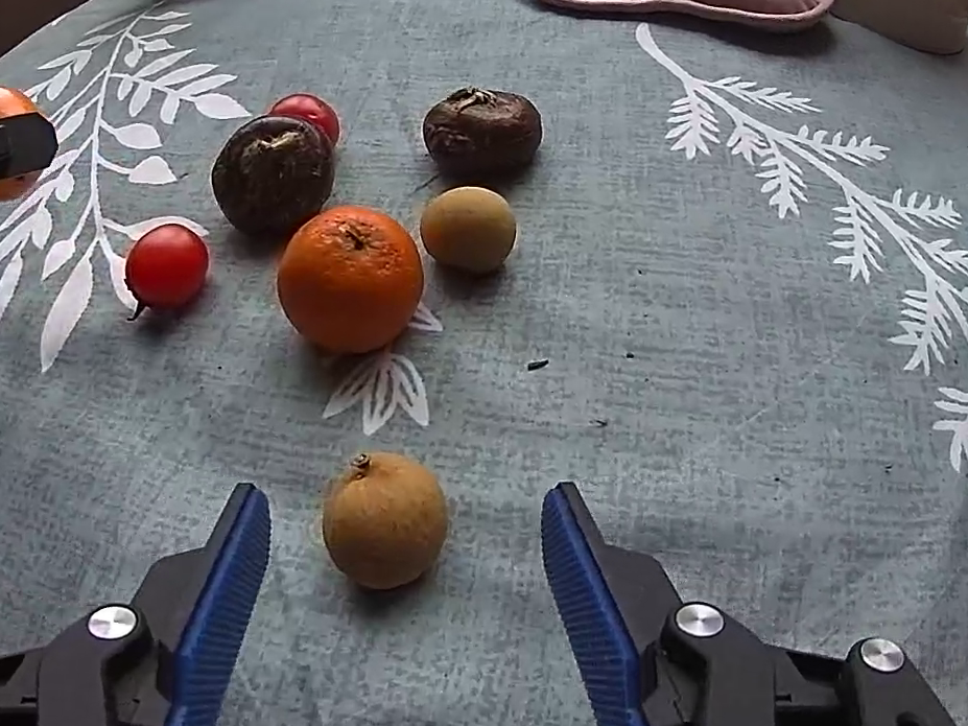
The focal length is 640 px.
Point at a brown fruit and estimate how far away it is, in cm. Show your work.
Pixel: (479, 132)
Opposite edges: (423, 133), (541, 133)
Size in pixels = 541 - 423 = 118 px
Actual size ≈ 4.0 cm
Distance from the camera = focal length × actual size / size in pixels = 640 × 4.0 / 118 = 21.7 cm
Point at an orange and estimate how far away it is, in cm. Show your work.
Pixel: (352, 273)
Opposite edges: (317, 345), (383, 214)
Size in pixels = √((383 - 317)² + (345 - 214)²) = 147 px
Actual size ≈ 3.8 cm
Distance from the camera = focal length × actual size / size in pixels = 640 × 3.8 / 147 = 16.5 cm
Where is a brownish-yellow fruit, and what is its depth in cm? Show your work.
Pixel: (386, 509)
Opposite edges: (384, 453), (384, 589)
Size in pixels = 589 - 453 = 136 px
Actual size ≈ 2.8 cm
Distance from the camera = focal length × actual size / size in pixels = 640 × 2.8 / 136 = 13.2 cm
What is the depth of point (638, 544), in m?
0.128
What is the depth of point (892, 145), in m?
0.196
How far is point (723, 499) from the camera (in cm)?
12.9
